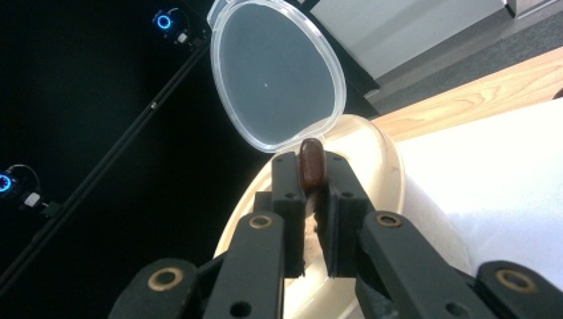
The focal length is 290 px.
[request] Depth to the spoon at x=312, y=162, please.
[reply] about 92 mm
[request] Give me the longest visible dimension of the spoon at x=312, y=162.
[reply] about 19 mm
